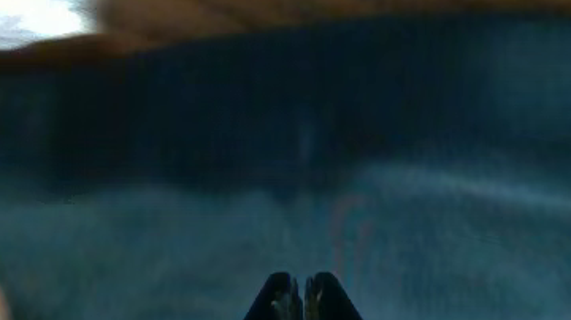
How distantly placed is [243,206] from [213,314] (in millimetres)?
35

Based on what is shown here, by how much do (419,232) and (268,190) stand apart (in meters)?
0.039

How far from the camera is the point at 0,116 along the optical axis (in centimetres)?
9.6

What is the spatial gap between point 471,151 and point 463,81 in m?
0.017

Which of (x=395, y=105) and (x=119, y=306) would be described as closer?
(x=395, y=105)

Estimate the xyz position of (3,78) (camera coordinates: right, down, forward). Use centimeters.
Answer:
(-5.0, -1.5, 9.2)

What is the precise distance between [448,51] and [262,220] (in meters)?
0.054

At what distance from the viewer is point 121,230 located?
113 millimetres

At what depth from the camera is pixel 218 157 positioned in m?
0.106

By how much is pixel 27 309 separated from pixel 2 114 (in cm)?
5.4

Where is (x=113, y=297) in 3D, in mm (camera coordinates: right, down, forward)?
(-40, 32, 125)

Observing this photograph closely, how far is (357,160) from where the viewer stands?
0.110 m

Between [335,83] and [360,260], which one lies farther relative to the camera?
[360,260]

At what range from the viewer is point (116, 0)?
0.086 meters

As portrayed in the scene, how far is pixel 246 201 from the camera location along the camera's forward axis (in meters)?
0.113

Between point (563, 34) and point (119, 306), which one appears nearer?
point (563, 34)

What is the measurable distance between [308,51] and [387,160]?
3.1 centimetres

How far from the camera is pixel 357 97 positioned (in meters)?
0.103

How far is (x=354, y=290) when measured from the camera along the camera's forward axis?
0.133 metres

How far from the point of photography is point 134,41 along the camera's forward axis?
9.0 centimetres

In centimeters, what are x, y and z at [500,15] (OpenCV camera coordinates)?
(4.1, -2.8, 9.6)
